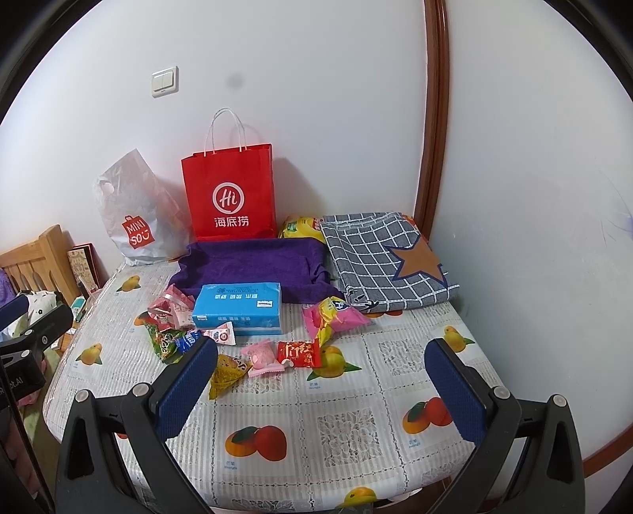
Point to the table, then give the depth in mm.
Answer: <316, 426>, 278 millimeters
Find the depth of the pink candy near <261, 357>. (Unit: mm) Number only.
Answer: 349
The red packet near <299, 352> or the spot at <312, 61>, which one's closer?
Answer: red packet near <299, 352>
From this vantage point, how far off is the spot at <416, 286>? (Unit: mm) Number only.
Answer: 499
